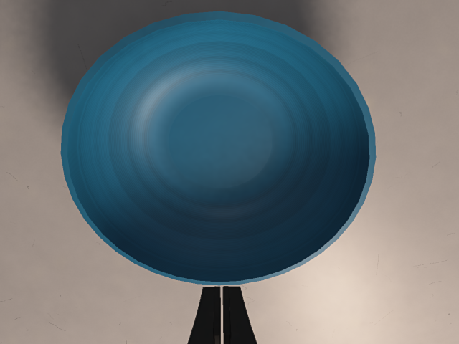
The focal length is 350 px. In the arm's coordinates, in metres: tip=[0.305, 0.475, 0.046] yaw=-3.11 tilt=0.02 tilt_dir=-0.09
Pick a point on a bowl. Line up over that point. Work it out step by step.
Bowl: at (218, 148)
Where the gripper would land: (223, 168)
Gap right in the picture ≈ -0.004 m
Gap up in the picture ≈ 0.013 m
Picture right, in the arm's axes = (cos(yaw), sin(yaw)) = (cos(-3.11), sin(-3.11)) = (-1.000, -0.032)
Picture up, in the arm's axes = (-sin(yaw), cos(yaw)) = (0.032, -1.000)
Move = gap right * picture right + gap up * picture up = -0.004 * (-1.000, -0.032) + 0.013 * (0.032, -1.000) = (0.004, -0.013) m
Goal = tip + move = (0.305, 0.475) + (0.004, -0.013) = (0.309, 0.462) m
Distance to move = sqrt(0.004^2 + (-0.013)^2) = 0.014 m
Lined up before the move (within 0.02 m)? 0.014 < 0.02, so yes
